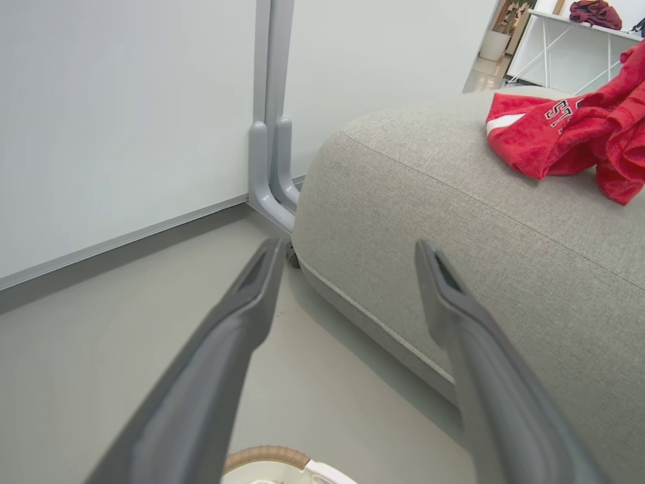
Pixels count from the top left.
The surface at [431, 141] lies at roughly 403 mm from the camera.
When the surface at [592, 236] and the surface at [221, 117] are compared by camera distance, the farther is the surface at [221, 117].
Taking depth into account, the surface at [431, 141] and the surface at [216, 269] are 452 mm apart.
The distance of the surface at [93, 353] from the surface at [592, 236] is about 637 mm.
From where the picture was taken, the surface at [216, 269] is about 643 mm away.
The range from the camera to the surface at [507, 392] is 57 mm.
